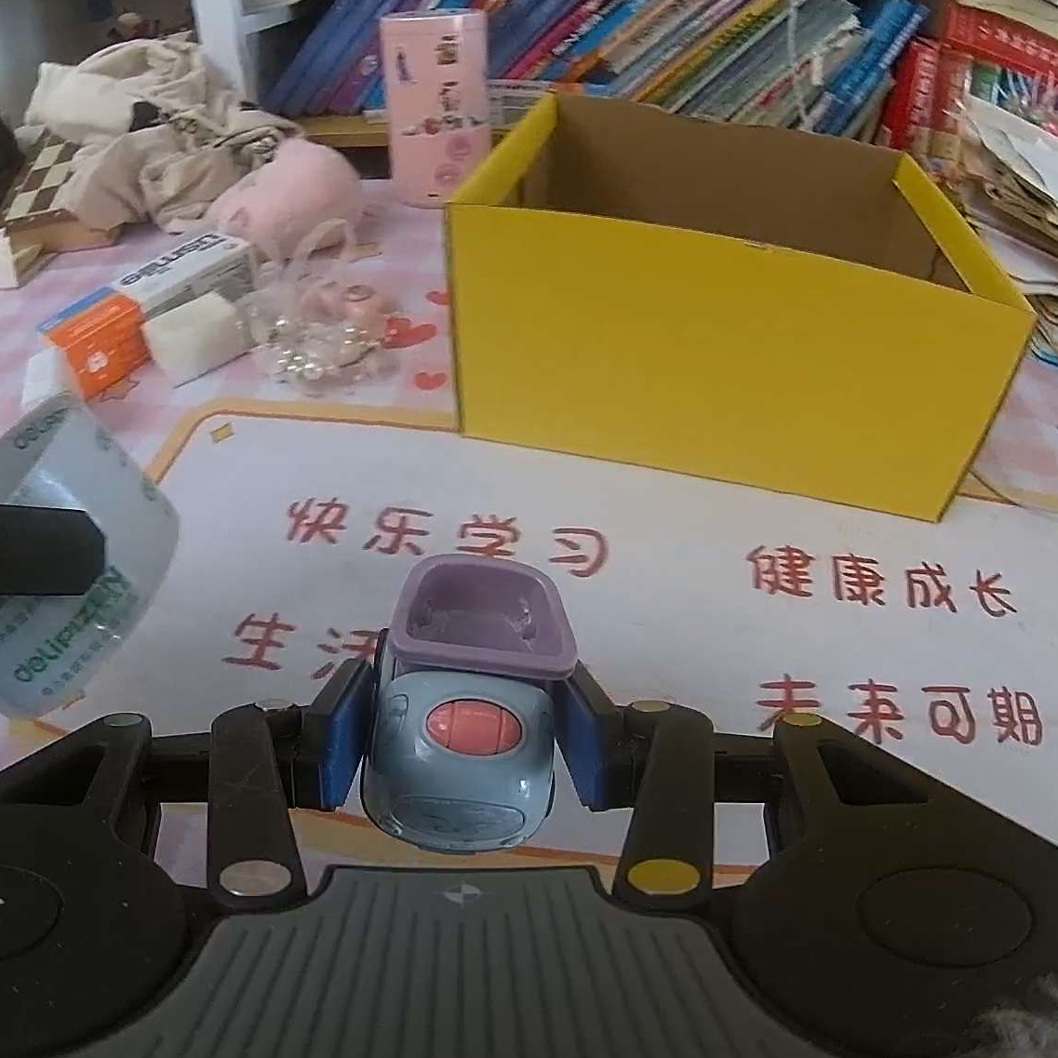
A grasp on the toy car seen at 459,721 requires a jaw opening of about 31 millimetres.
